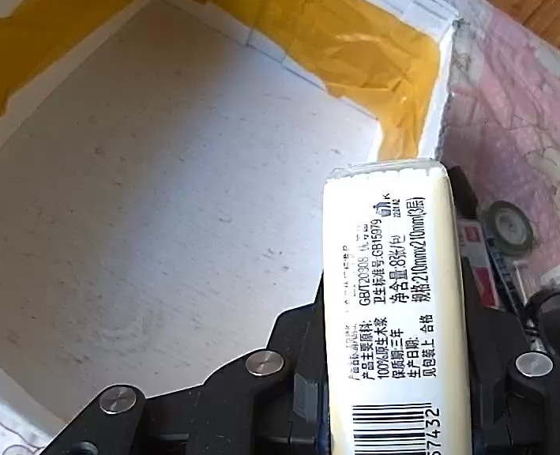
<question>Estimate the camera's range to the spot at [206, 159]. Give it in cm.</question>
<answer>31.4 centimeters.</answer>
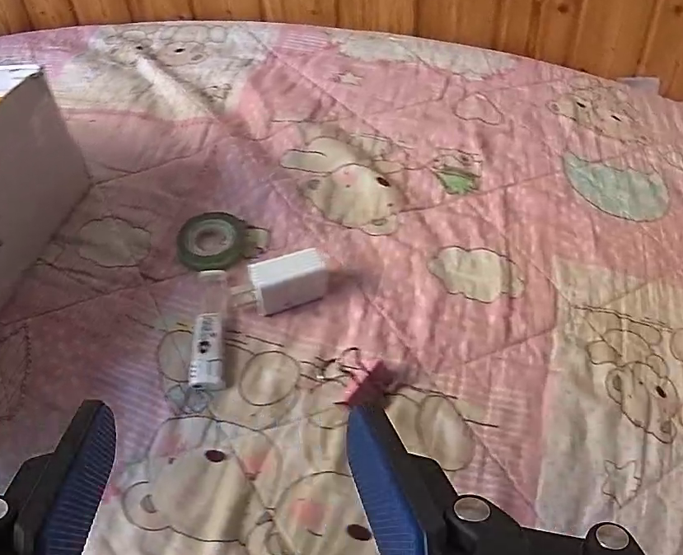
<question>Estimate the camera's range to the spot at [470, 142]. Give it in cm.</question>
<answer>41.4 centimeters.</answer>
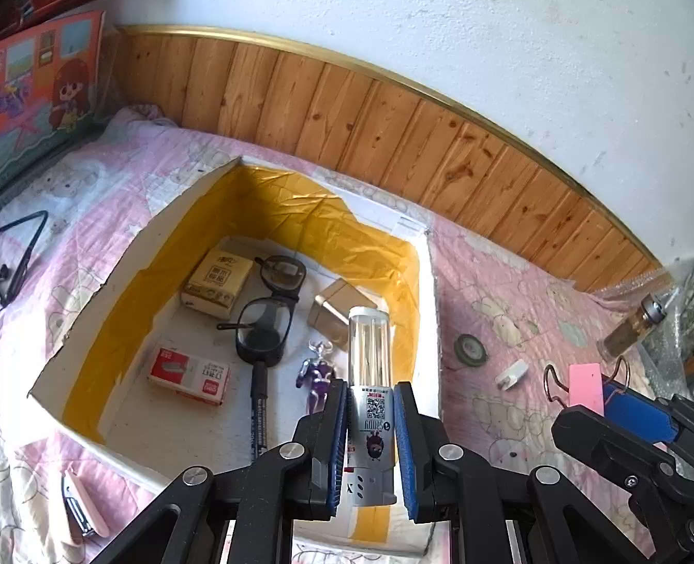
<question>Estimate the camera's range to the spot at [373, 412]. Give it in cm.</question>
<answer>11.1 centimeters.</answer>
